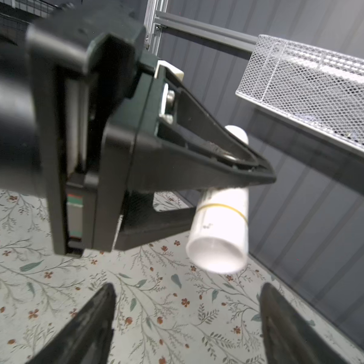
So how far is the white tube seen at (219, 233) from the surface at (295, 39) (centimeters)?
53cm
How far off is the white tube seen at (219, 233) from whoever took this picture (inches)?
3in
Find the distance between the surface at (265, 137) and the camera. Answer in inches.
20in
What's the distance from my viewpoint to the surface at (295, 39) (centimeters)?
44cm
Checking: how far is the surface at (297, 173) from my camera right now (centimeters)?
48cm
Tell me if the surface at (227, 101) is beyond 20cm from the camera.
yes
